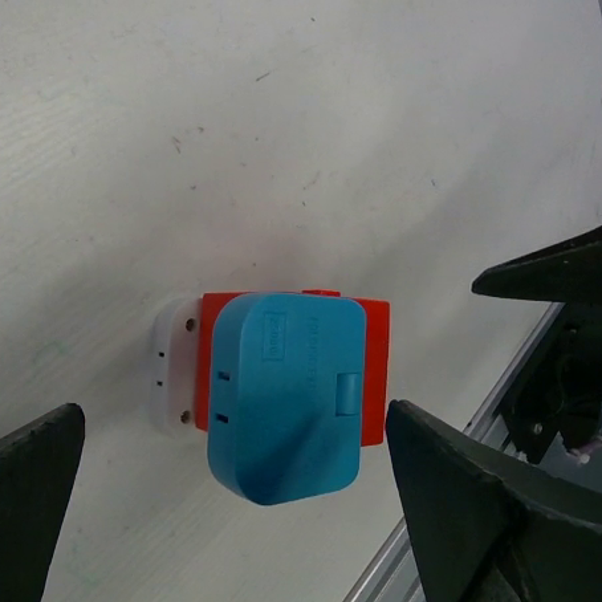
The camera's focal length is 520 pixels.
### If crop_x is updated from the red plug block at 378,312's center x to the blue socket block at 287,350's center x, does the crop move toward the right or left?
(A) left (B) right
A

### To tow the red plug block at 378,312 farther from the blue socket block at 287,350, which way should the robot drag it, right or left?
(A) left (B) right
B

